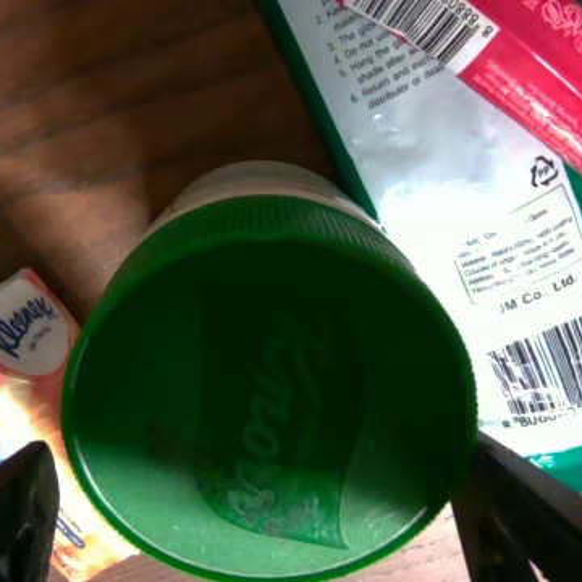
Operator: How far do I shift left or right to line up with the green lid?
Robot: Right: 0.5 centimetres
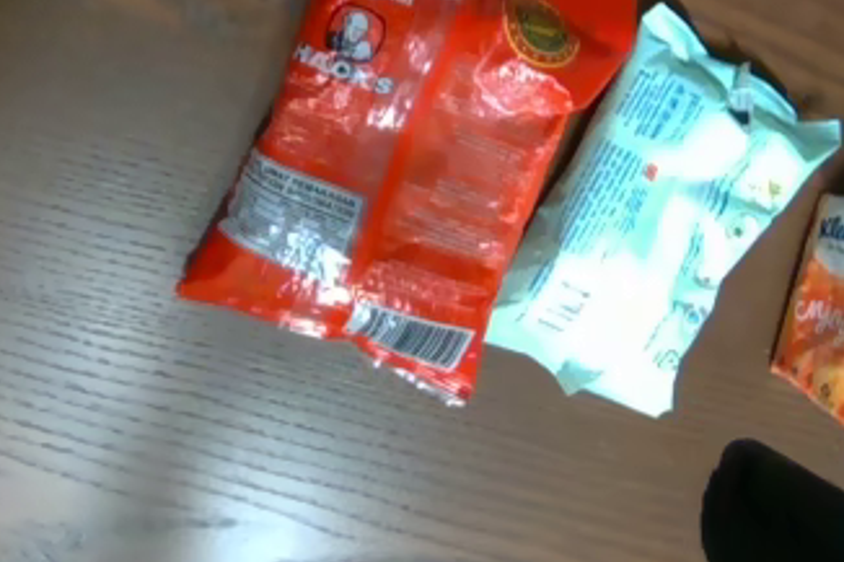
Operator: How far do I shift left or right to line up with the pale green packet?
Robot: Right: 12.2 centimetres
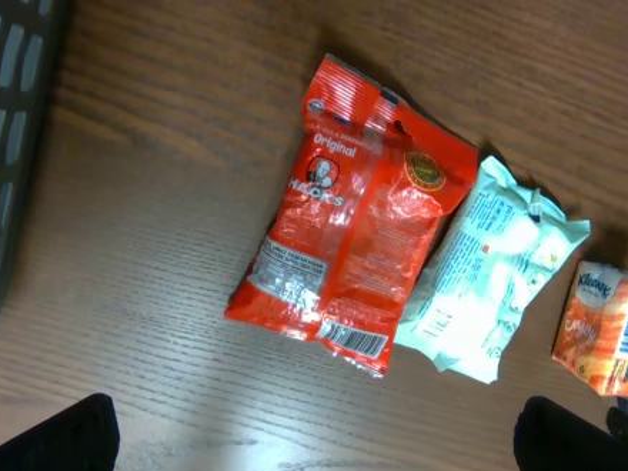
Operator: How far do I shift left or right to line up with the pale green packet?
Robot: Right: 12.0 centimetres
